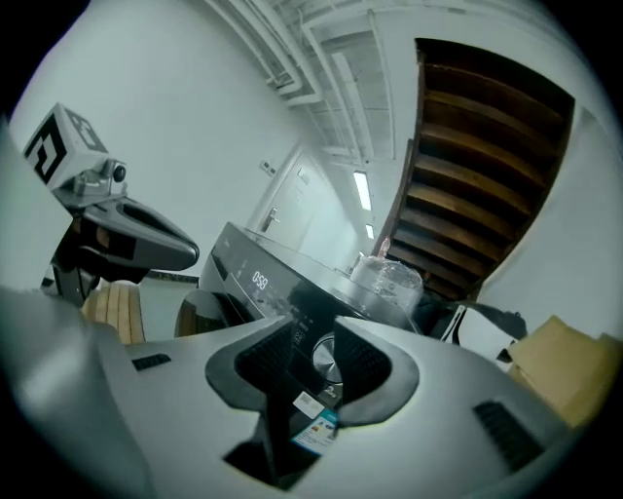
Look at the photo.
sensor-to-dial seen at (324, 363) distance: 5.9 in
farther one between the spot at (196, 167) and the spot at (337, 229): the spot at (337, 229)
camera-to-spot at (366, 194) distance: 97.8 in
